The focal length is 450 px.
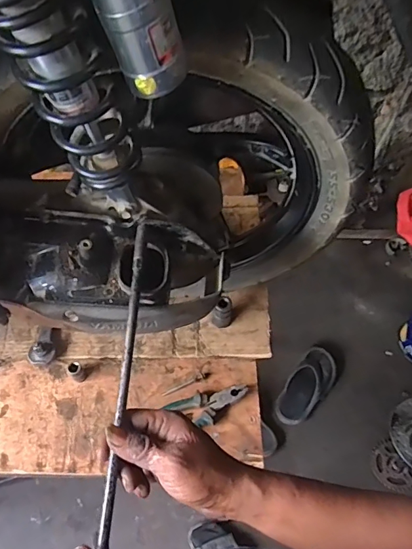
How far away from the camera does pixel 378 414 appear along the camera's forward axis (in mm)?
1403

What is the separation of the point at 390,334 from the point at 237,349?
3.310 feet

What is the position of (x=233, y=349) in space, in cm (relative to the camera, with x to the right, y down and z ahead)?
(4.3, 12.4, 72.7)

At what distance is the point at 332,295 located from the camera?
1.63m

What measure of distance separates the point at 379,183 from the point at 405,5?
5.450 feet

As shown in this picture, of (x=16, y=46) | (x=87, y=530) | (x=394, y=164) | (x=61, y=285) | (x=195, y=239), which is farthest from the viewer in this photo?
(x=394, y=164)

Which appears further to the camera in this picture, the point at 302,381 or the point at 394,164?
the point at 394,164

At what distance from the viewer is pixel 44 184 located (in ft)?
1.52

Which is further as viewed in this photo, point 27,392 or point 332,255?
point 332,255

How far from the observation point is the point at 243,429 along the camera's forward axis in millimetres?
656

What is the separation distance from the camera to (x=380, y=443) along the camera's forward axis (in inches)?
53.13

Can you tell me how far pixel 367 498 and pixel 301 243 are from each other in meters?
0.34

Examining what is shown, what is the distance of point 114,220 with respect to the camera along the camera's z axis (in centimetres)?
45.4

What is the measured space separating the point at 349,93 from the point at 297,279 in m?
1.21

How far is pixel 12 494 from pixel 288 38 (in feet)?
4.24

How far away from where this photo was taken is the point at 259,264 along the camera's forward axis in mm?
678

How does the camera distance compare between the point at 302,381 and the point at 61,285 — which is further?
the point at 302,381

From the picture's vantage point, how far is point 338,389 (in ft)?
4.72

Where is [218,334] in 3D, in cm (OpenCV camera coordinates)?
(1.9, 10.2, 73.7)

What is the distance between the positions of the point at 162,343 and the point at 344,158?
39.5 centimetres

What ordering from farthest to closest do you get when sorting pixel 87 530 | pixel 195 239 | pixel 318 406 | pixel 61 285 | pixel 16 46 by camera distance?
1. pixel 318 406
2. pixel 87 530
3. pixel 195 239
4. pixel 61 285
5. pixel 16 46

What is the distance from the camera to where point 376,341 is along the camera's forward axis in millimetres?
1539

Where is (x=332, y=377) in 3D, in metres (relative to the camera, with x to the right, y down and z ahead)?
(0.391, 0.331, 1.438)
